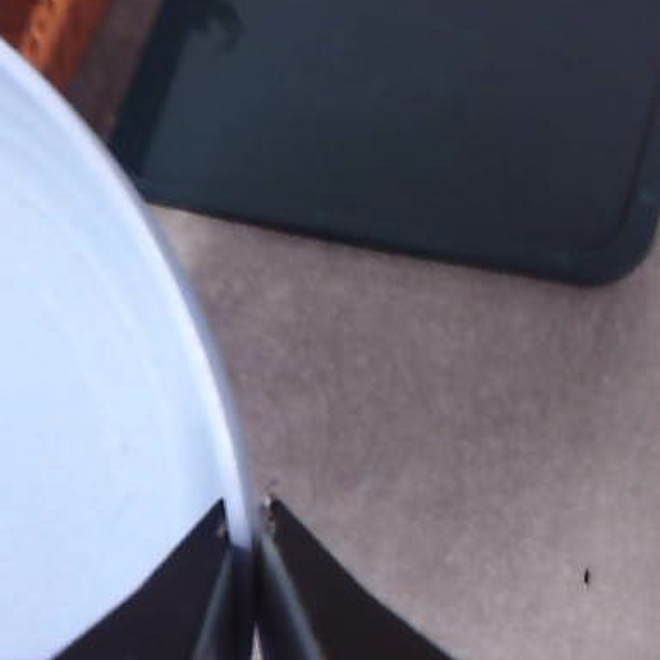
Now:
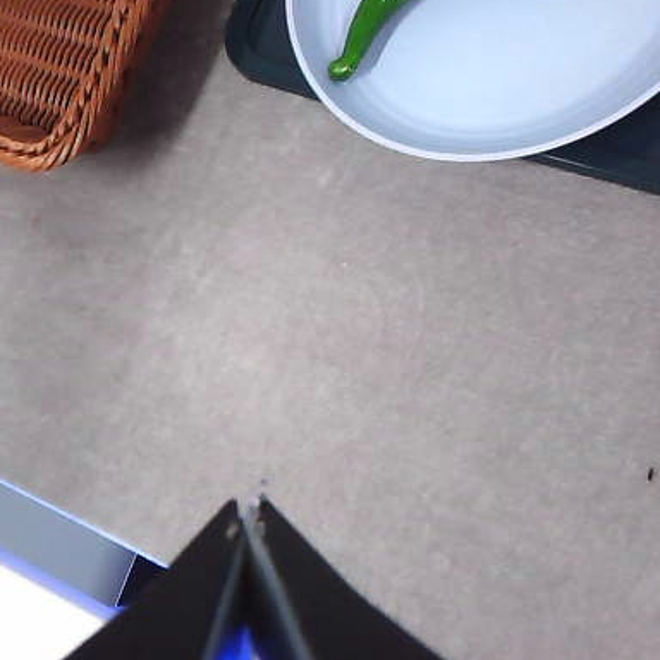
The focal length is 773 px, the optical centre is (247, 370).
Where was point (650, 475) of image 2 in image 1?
[586, 577]
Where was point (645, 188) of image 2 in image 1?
[535, 274]
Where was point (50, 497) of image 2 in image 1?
out of view
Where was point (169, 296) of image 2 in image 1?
hidden
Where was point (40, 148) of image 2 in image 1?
out of view
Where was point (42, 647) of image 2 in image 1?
out of view
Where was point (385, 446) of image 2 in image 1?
hidden
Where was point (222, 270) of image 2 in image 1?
hidden
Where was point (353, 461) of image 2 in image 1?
hidden
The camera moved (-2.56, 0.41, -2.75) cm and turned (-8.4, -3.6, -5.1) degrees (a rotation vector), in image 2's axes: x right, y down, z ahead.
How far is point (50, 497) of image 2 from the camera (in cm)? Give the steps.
In image 1: out of view, so can't triangulate
Depth by eye ≈ 42.5 cm
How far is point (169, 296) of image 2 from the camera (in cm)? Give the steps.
In image 1: hidden, so can't triangulate
Depth by eye ≈ 41.8 cm
